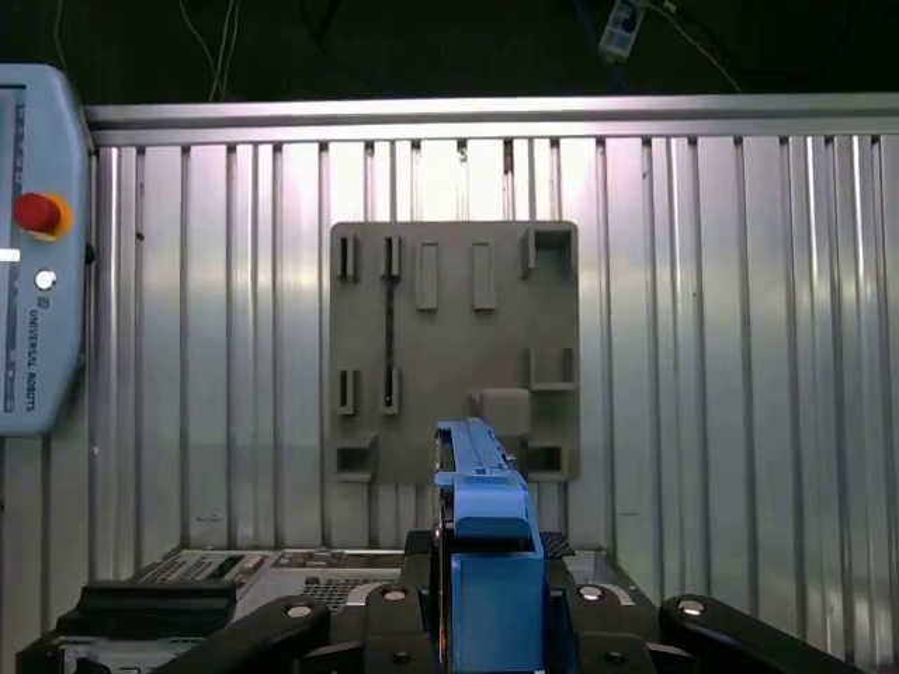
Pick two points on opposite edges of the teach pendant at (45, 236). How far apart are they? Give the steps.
True size ≈ 29.5 cm
Edges: (45, 65), (45, 433)
Size in pixels = 433 - 65 = 368 px
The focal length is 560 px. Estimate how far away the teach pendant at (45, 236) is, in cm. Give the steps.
Depth = focal length · true size / size in pixels = 560 · 29.5 / 368 = 44.9 cm
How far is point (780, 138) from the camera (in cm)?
48.3
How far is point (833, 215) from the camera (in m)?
0.481
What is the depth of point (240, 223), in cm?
47.8
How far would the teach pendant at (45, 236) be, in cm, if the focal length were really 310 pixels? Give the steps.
Depth = focal length · true size / size in pixels = 310 · 29.5 / 368 = 24.9 cm
